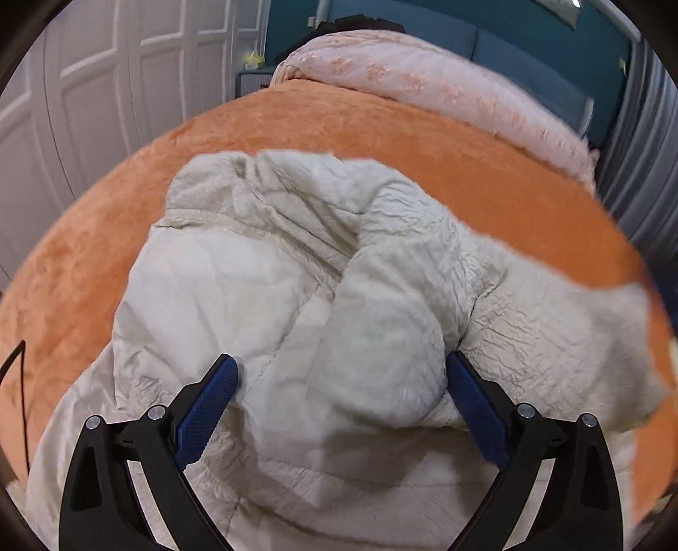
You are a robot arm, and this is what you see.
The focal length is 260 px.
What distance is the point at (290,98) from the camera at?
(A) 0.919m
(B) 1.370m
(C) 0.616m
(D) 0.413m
(C)
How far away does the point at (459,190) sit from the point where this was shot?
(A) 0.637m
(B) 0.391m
(B)
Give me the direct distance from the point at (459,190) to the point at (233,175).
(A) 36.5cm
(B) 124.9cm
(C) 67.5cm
(A)
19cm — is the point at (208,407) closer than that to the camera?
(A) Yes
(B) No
(A)
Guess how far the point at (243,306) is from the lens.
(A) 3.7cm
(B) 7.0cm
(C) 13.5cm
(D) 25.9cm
(C)
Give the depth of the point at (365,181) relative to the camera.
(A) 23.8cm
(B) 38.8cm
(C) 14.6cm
(C)
